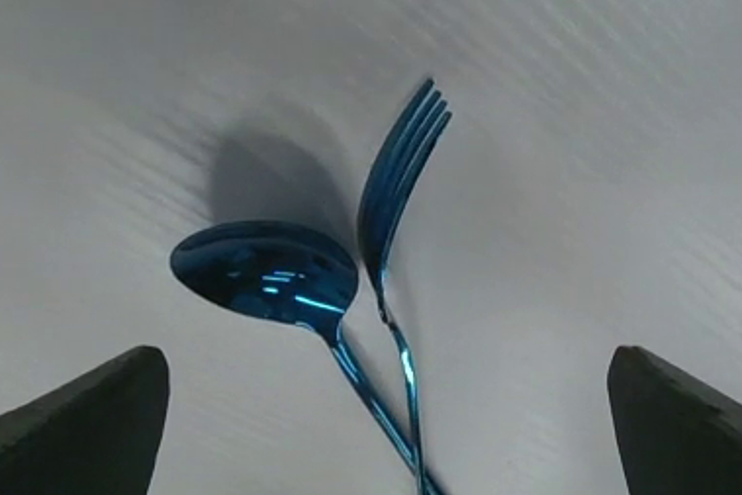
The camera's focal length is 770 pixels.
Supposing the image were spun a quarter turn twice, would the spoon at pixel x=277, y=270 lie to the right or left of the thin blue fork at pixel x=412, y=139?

right

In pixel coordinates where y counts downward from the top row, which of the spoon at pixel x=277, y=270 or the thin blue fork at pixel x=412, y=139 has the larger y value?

the spoon

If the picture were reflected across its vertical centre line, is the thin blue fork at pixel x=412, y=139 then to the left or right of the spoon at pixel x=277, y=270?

left

